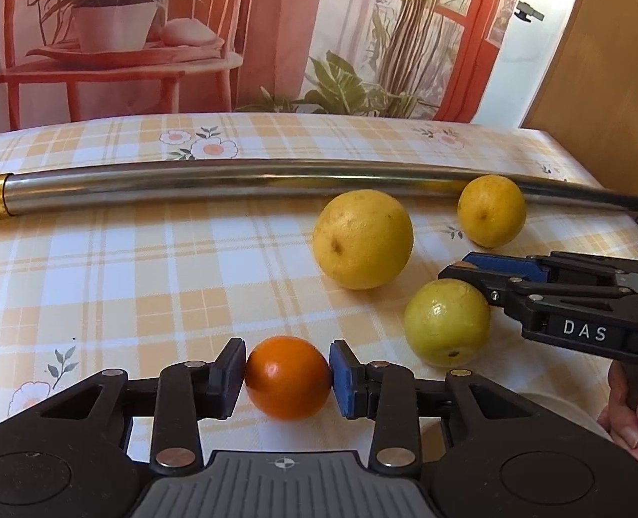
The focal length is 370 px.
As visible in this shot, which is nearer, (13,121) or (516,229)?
(516,229)

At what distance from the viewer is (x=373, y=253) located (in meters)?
0.187

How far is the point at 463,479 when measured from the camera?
5.3cm

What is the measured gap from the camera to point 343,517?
0.154 ft

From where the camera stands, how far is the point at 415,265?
247mm

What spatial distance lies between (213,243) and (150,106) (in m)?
0.485

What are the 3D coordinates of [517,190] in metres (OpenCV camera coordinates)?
(0.152, -0.051, 0.253)

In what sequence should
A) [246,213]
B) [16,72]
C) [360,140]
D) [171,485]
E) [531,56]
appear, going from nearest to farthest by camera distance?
[171,485], [246,213], [360,140], [16,72], [531,56]

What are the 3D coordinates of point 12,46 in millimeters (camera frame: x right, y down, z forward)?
(-495, -357, 384)

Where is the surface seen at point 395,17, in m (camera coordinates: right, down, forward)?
(0.142, -0.417, 0.546)

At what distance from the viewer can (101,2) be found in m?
0.401

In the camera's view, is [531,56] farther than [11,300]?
Yes

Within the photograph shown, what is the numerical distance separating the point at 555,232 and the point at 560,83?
1.298ft

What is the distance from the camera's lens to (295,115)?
36.5 cm

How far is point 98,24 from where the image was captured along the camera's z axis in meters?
0.428

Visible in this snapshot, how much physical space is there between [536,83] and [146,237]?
1.167m

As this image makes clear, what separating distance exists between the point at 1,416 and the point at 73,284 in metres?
0.086

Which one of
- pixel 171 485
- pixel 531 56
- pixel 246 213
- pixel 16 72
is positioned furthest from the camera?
pixel 531 56

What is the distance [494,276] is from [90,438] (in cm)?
19.6

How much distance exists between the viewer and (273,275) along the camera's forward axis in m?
0.215

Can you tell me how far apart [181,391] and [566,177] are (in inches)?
21.62

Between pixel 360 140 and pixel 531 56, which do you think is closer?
pixel 360 140

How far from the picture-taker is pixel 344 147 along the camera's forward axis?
337mm
